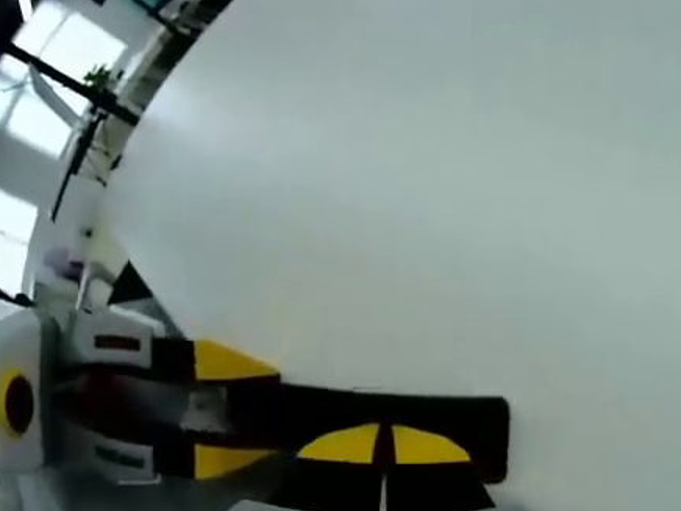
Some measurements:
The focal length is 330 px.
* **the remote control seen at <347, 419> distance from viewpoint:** 0.131 m
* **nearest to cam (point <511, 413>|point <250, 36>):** point <511, 413>
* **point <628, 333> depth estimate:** 0.093 m
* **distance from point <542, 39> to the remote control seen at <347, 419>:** 0.250 m
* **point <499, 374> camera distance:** 0.119 m
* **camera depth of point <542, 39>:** 0.152 m
